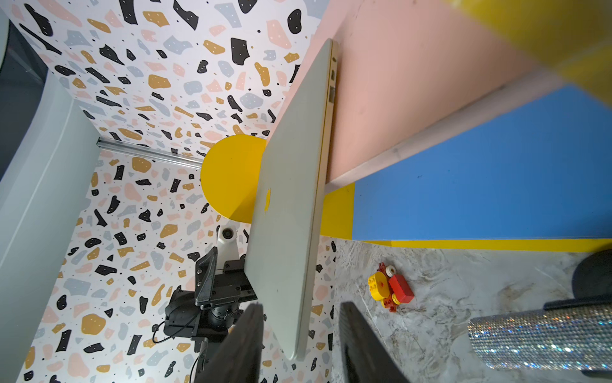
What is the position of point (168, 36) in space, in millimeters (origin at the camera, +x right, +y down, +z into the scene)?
(-266, -279, 409)

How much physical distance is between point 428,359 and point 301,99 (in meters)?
0.571

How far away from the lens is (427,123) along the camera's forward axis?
0.080 metres

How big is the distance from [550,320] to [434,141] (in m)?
0.201

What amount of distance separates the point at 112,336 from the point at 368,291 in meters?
0.824

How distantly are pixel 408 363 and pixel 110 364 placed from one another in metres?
0.862

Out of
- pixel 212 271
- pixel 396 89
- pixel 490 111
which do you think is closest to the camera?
pixel 490 111

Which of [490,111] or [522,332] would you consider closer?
[490,111]

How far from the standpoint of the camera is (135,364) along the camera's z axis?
2.204ft

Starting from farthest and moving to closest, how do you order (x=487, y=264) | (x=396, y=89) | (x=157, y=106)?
1. (x=157, y=106)
2. (x=487, y=264)
3. (x=396, y=89)

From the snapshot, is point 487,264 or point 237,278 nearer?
point 237,278

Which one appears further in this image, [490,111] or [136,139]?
[136,139]

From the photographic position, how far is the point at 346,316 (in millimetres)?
87

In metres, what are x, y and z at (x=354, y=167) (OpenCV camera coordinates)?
(0.027, -0.013, 0.121)

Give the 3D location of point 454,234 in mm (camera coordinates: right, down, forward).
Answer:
(224, 60, 330)

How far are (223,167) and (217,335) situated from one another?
313 mm

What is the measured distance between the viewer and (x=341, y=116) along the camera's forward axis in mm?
146

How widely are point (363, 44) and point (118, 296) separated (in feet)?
3.138

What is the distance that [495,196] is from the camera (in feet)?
0.933

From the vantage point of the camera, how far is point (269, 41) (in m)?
0.400

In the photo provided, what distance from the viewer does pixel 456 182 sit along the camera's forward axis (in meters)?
0.335

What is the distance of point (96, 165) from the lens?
2.445 ft

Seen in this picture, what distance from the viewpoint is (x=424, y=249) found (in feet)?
1.749
